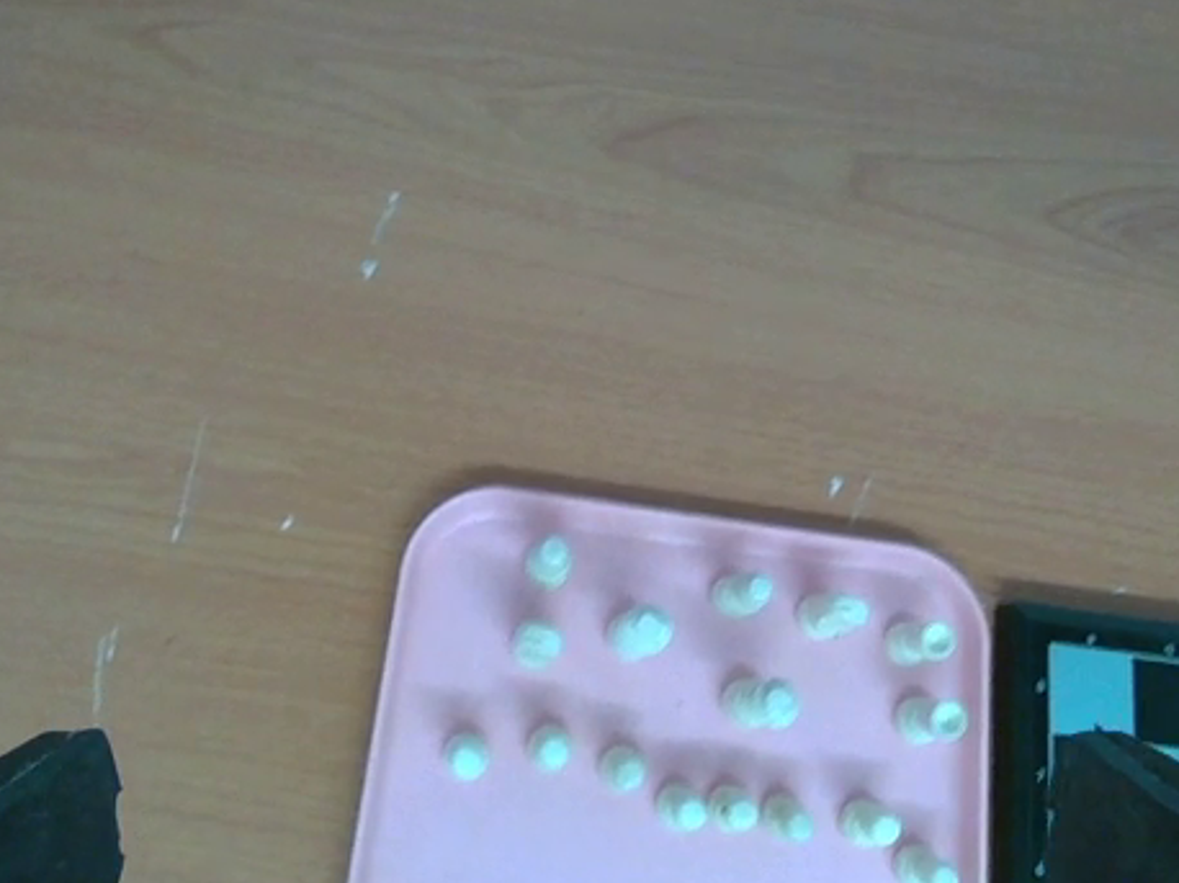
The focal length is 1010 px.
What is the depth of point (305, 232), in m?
0.407
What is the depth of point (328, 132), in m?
0.420
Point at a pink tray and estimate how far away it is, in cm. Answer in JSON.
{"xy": [521, 868], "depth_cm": 34.9}
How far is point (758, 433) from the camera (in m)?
0.404
